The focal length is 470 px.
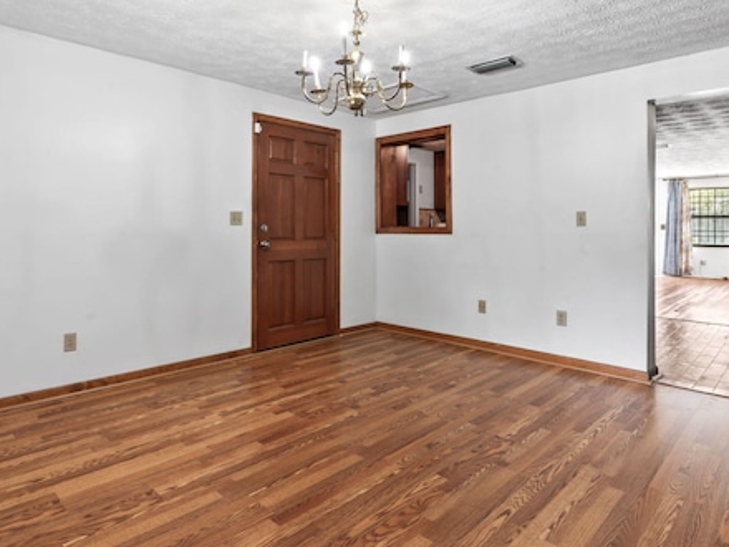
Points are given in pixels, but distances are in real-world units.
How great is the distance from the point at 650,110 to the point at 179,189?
3667 millimetres

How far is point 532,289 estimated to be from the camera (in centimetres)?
419

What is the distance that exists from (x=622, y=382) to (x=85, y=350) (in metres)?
3.86

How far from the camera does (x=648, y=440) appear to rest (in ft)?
8.53

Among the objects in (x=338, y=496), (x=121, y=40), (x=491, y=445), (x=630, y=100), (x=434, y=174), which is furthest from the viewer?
(x=434, y=174)

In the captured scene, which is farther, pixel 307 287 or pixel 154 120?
pixel 307 287

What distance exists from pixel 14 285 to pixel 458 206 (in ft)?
12.0

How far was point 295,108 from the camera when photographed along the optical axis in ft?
14.5

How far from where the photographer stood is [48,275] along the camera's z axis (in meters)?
3.05

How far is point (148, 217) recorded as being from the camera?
11.5 feet

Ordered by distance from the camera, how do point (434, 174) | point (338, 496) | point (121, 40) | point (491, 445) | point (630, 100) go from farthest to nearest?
1. point (434, 174)
2. point (630, 100)
3. point (121, 40)
4. point (491, 445)
5. point (338, 496)

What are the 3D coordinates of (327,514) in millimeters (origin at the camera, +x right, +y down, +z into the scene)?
(-148, 931, 1893)

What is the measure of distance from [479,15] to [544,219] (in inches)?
77.1

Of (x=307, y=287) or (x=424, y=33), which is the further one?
(x=307, y=287)

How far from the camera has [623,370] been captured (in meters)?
3.70

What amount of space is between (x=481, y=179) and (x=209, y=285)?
2.66m

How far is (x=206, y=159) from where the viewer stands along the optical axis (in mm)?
3809

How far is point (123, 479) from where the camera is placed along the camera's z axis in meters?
2.13

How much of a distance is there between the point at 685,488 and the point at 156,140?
381 cm

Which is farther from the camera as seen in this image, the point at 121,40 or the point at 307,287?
the point at 307,287

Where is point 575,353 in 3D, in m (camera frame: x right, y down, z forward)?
(1.72, 0.64, 3.96)

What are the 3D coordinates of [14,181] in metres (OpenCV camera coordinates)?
(-2.21, -0.58, 2.88)

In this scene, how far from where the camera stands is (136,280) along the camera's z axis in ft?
11.4
